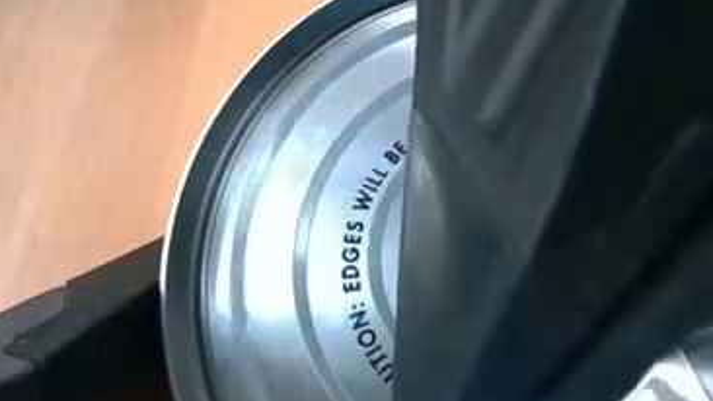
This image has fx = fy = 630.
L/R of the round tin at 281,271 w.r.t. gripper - Left.
